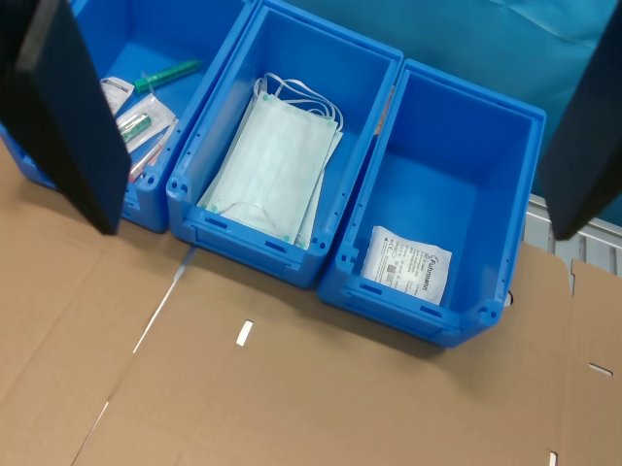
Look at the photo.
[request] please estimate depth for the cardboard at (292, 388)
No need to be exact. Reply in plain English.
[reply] The picture puts the cardboard at (292, 388) at a depth of 55 cm.
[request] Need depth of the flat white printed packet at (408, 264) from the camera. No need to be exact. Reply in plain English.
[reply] The flat white printed packet at (408, 264) appears at a camera distance of 61 cm.
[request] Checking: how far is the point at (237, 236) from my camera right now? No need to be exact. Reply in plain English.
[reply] The camera is separated from the point at (237, 236) by 56 cm.
